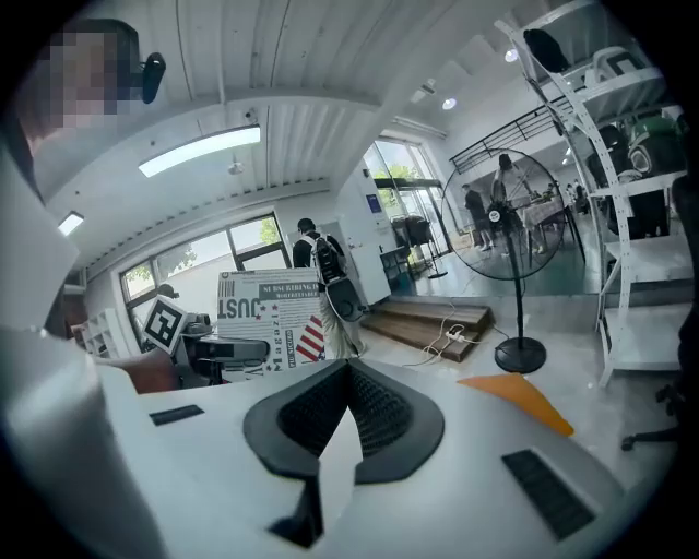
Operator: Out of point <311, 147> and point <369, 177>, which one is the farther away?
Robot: point <369, 177>
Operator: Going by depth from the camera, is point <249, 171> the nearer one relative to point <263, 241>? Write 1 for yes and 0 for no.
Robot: 1
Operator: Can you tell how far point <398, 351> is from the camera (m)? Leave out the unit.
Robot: 1.71
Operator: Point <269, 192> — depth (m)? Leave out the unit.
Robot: 2.69
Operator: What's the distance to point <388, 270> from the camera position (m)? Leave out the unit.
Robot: 3.54
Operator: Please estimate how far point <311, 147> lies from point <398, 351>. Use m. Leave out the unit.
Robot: 3.00
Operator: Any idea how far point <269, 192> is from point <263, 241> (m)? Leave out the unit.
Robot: 0.95
